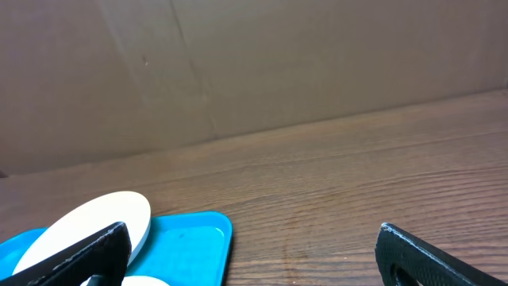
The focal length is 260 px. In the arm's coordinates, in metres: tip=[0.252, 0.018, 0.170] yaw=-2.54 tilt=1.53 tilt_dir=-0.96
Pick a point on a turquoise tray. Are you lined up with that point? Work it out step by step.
Turquoise tray: pixel (182, 257)
Going straight down, the gripper lands: below the picture
Error right in the picture ≈ -0.134 m
Error up in the picture ≈ 0.159 m
Picture right, in the arm's axes = (cos(yaw), sin(yaw)) = (cos(-2.54), sin(-2.54)) = (-0.824, -0.566)
Picture up, in the arm's axes = (-sin(yaw), cos(yaw)) = (0.566, -0.824)
Move = error right * picture right + error up * picture up = -0.134 * (-0.824, -0.566) + 0.159 * (0.566, -0.824) = (0.200, -0.055) m
Goal = tip + move = (0.252, 0.018) + (0.200, -0.055) = (0.452, -0.037) m
Distance to move = sqrt(0.200^2 + (-0.055)^2) = 0.207 m
Lined up (within 0.02 m)? 0.207 >= 0.02, so no
